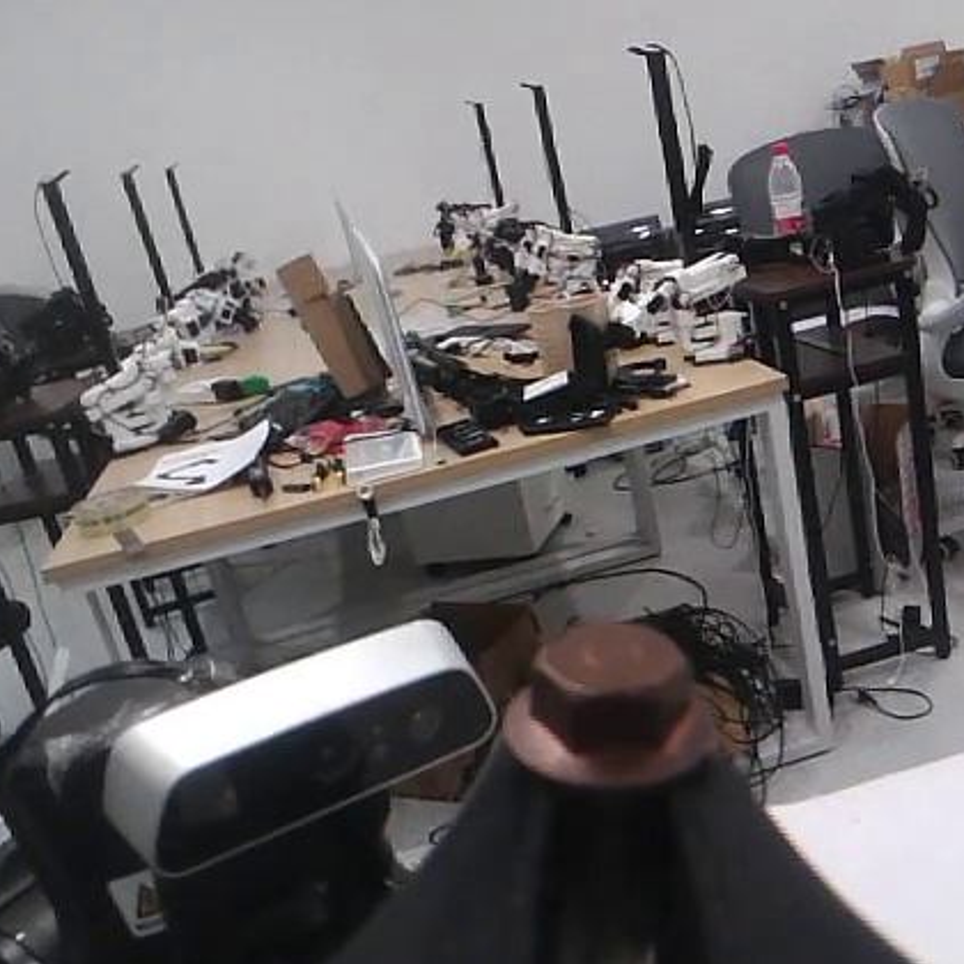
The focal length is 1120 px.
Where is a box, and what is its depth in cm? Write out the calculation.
Position in the image: (331, 320)
Edge pixels: (296, 261), (373, 391)
Apparent span = sqrt((373 - 296)^2 + (391 - 261)^2) = 151 px
True span ≈ 28.1 cm
Depth = focal length * true span / apparent span = 1120 * 28.1 / 151 = 208.4 cm
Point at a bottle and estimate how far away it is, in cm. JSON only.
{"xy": [783, 184], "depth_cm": 225.8}
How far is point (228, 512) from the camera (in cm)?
175.6
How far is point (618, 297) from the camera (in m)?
2.119
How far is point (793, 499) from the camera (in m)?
2.032
